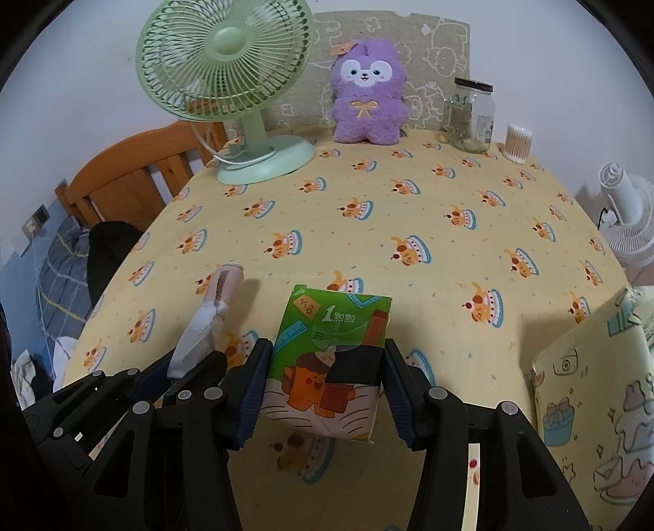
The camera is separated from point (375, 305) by 11.8 centimetres.
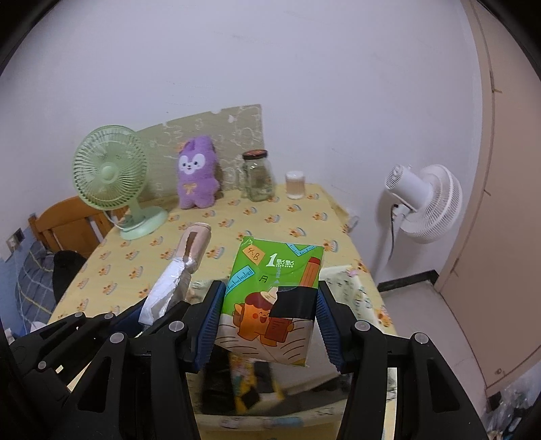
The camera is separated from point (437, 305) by 92.8 centimetres.
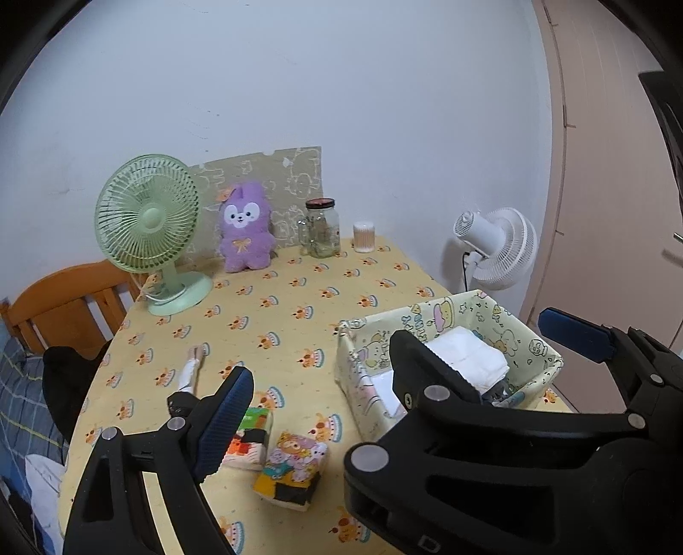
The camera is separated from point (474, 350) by 25.7 centimetres.
